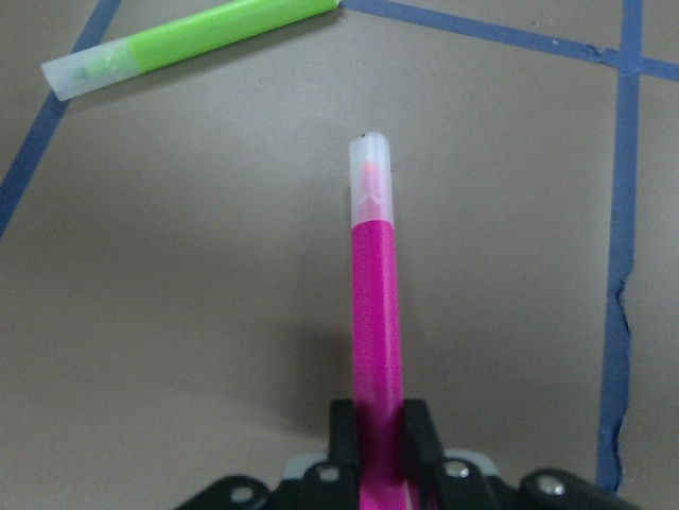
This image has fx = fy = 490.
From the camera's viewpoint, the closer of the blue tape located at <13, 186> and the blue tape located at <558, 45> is the blue tape located at <13, 186>.
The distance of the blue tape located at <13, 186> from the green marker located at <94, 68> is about 5.8 cm.
